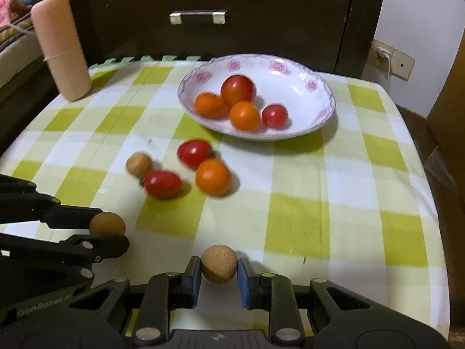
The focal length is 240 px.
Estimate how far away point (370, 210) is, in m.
0.197
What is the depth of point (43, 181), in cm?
23.3
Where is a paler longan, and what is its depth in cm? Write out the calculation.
Pixel: (219, 264)
Edges: (219, 244), (219, 284)
Apparent size = 284 - 244 = 40 px
Physical size: about 2.4 cm
Depth = focal length * physical size / apparent size = 240 * 2.4 / 40 = 14.4 cm
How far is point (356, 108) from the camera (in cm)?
27.5
